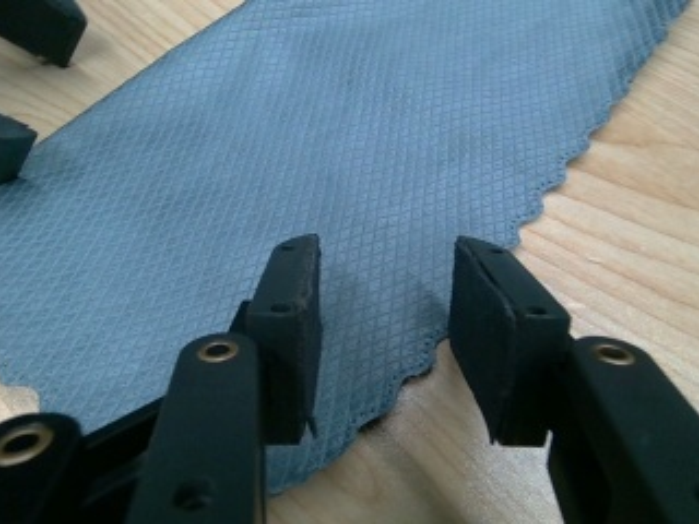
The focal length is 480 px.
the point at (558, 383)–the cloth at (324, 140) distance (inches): 3
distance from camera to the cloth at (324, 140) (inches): 5
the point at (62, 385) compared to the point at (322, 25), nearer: point at (62, 385)
